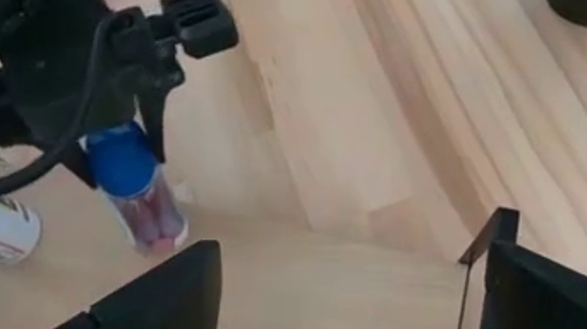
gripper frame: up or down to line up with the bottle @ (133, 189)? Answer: Move down.
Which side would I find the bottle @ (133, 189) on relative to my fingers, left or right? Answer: Confirmed: left.
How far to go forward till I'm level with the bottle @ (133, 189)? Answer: Looks like 222 millimetres.
